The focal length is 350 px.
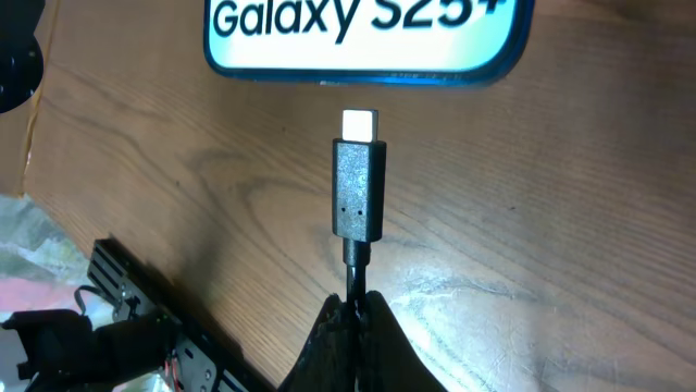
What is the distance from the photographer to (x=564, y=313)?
0.741 ft

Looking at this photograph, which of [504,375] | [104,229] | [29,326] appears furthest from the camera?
[104,229]

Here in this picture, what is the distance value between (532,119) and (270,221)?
251 mm

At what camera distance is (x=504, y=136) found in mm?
249

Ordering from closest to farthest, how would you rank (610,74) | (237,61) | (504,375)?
(237,61) < (610,74) < (504,375)

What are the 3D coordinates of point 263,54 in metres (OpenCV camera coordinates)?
(-0.019, -0.032, 0.082)

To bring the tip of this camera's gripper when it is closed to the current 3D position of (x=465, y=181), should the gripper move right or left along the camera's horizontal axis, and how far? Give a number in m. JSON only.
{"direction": "right", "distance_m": 0.090}

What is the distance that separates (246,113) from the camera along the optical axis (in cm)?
38.4

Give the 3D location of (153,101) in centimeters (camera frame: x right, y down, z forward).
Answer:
(-25.9, -12.6, 47.8)

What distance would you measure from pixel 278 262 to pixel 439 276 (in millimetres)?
163

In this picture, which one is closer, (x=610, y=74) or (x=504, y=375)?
(x=610, y=74)

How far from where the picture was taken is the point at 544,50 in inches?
9.32

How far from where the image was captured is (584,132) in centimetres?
22.4

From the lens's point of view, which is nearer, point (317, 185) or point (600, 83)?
point (600, 83)

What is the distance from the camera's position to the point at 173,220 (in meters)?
0.448

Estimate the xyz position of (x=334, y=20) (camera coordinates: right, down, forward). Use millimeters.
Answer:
(-2, -36, 72)

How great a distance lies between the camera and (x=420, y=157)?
0.920ft

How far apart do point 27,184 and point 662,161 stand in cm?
96.8

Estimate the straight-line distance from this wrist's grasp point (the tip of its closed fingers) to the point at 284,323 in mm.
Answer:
277

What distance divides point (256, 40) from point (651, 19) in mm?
248

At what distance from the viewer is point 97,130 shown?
56.1 cm

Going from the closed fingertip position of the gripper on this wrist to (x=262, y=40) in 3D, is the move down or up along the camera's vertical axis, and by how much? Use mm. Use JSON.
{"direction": "up", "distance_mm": 70}

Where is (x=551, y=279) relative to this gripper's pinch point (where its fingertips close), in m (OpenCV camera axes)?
(0.137, 0.021, 0.136)

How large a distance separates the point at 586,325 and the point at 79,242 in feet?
2.284

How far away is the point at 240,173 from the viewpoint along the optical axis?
1.267ft

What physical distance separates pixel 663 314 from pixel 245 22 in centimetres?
26.2

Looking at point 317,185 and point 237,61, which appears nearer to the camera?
point 237,61
